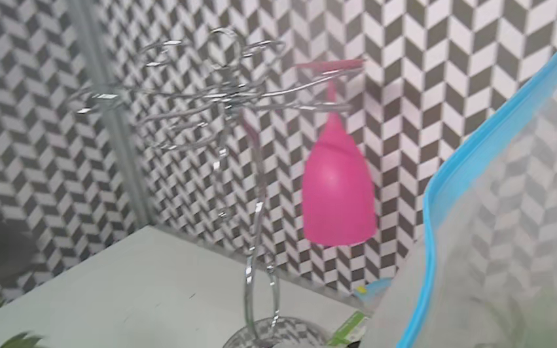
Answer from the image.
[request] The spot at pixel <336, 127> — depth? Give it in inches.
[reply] 17.6 inches
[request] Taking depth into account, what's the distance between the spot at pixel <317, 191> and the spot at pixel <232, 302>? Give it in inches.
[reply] 11.8 inches
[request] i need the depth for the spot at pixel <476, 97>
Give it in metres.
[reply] 0.430 metres
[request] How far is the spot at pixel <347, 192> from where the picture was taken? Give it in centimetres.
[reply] 42.7 centimetres
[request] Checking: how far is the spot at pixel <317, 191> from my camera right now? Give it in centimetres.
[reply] 43.8 centimetres
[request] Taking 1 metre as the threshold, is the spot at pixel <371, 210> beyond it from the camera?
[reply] no
